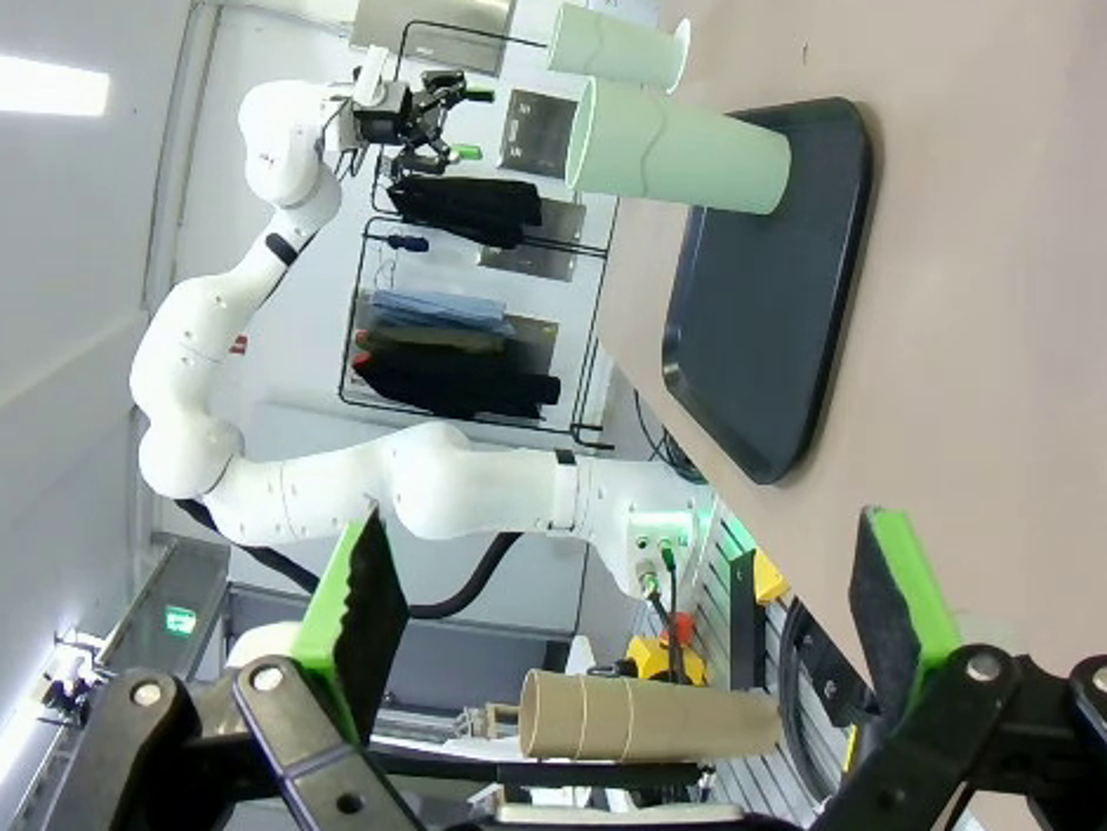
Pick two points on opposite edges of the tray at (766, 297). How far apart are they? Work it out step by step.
Real size ≈ 26.6 cm
Edge pixels: (727, 453), (805, 101)
Size in the image = √((805 − 727)² + (453 − 101)²) = 361 px
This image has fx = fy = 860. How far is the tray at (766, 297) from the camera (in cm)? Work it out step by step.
Distance from the camera = focal length × real size / size in the image = 860 × 26.6 / 361 = 63.4 cm
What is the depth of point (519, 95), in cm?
430.0
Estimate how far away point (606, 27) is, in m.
0.979
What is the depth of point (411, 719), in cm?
463.3
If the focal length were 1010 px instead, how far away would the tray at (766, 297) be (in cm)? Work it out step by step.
Distance from the camera = focal length × real size / size in the image = 1010 × 26.6 / 361 = 74.4 cm
